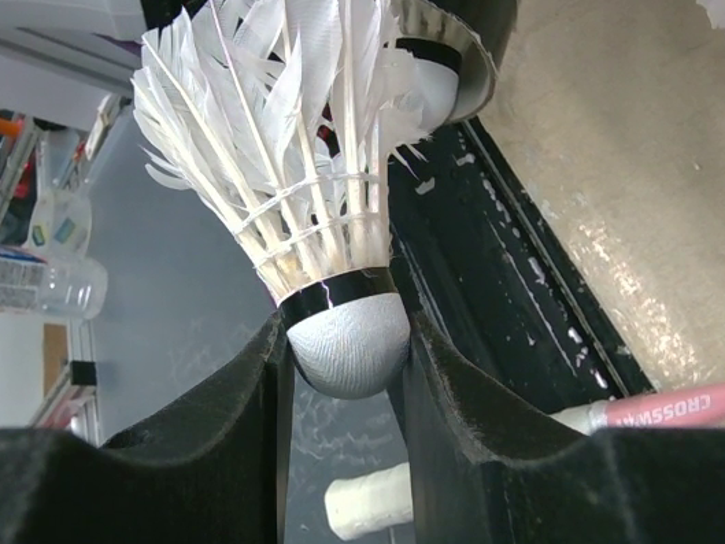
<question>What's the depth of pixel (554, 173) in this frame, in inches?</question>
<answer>11.0in</answer>
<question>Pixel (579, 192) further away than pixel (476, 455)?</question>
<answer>yes</answer>
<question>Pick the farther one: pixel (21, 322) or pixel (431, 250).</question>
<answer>pixel (21, 322)</answer>
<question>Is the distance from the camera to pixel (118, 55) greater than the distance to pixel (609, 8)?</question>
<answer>yes</answer>
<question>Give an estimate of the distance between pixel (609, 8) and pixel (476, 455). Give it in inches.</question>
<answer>10.5in</answer>
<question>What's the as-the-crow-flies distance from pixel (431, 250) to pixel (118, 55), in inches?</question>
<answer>19.6in</answer>
